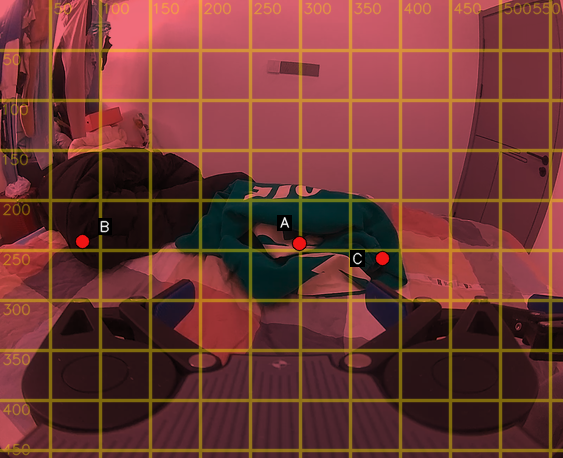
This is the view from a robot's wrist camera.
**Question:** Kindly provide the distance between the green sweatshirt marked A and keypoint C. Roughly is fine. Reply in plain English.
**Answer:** ~0.18 m

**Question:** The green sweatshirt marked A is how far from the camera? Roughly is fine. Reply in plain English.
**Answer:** 0.55 m or so.

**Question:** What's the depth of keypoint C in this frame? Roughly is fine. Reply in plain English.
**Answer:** Close to 0.52 m.

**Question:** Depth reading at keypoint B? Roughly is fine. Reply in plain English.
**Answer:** I'd estimate 0.44 m.

